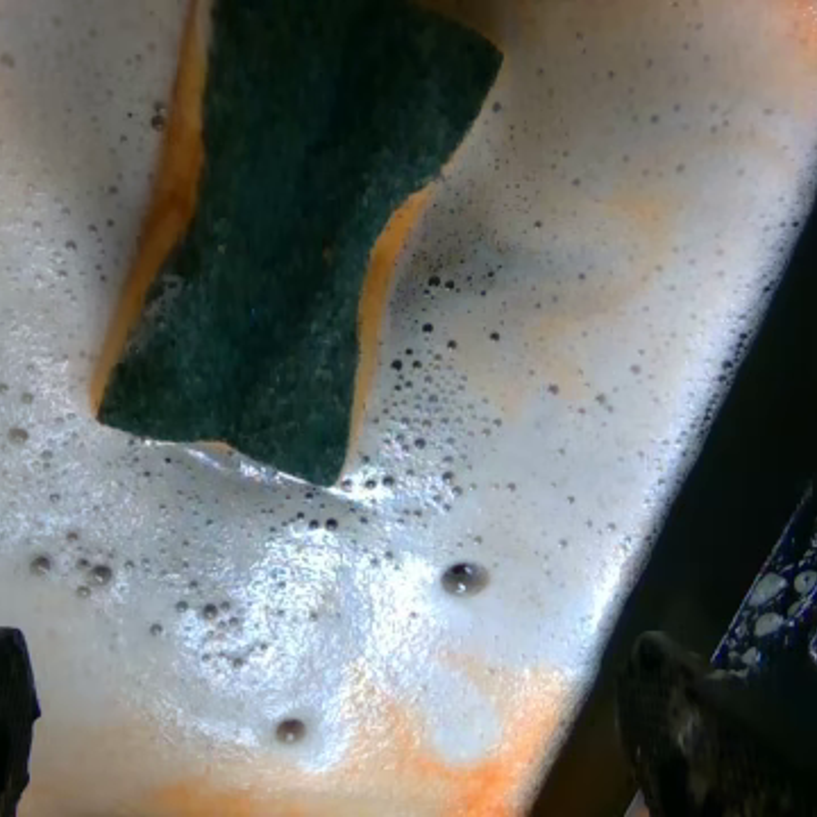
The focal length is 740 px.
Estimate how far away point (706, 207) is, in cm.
16.0
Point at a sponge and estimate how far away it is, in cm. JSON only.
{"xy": [330, 91], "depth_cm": 12.3}
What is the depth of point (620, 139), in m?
0.153
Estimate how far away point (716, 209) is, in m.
0.160
